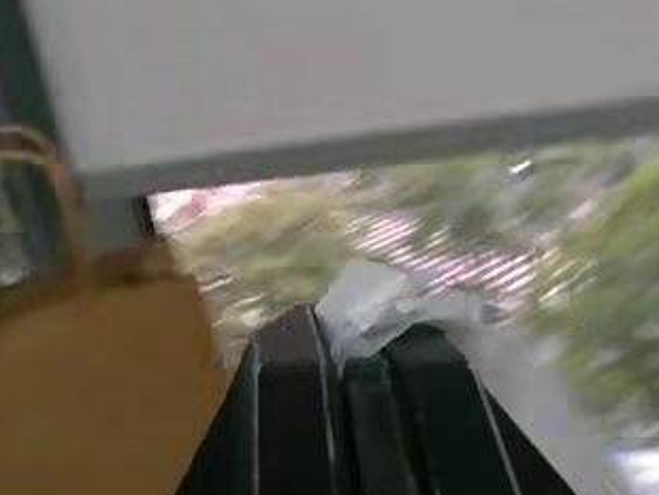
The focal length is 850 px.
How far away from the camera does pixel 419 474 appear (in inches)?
2.74

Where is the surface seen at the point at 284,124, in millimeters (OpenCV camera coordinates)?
(-35, -92, 640)

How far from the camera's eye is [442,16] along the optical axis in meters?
0.59

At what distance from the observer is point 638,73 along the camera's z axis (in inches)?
22.55

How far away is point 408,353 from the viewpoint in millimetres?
82

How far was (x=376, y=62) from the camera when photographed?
0.62 m

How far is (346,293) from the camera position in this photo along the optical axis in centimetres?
9.9

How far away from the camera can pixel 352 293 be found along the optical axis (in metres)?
0.10

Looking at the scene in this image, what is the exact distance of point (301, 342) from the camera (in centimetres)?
8.4

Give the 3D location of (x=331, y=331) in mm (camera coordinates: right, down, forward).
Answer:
(0, 9, 91)

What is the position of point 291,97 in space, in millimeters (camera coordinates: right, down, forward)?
(-30, -112, 634)

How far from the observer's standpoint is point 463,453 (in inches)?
2.75
